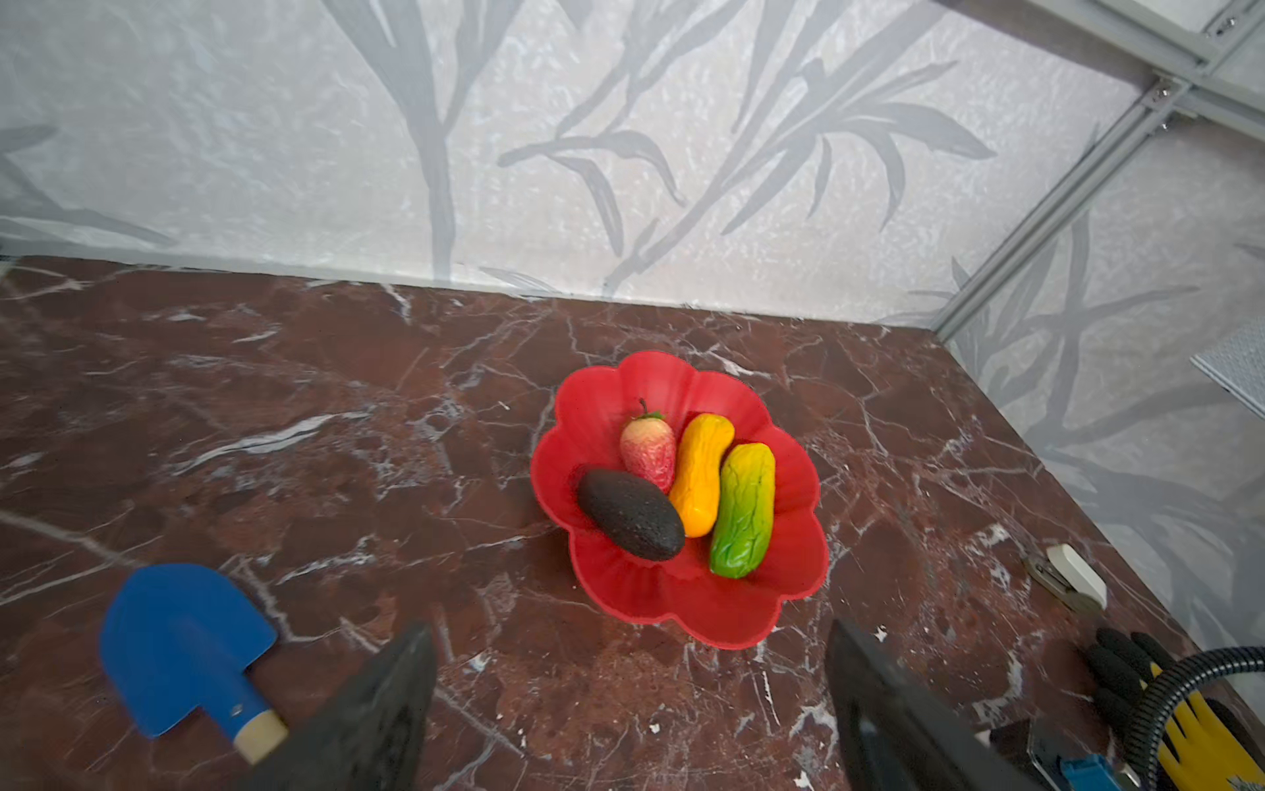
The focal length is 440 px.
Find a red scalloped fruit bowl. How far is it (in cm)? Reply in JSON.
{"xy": [727, 611], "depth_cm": 33.0}
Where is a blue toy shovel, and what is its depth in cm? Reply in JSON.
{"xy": [186, 633], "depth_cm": 25.8}
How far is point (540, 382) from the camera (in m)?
0.454
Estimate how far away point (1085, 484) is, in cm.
61.0
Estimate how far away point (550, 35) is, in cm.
39.0
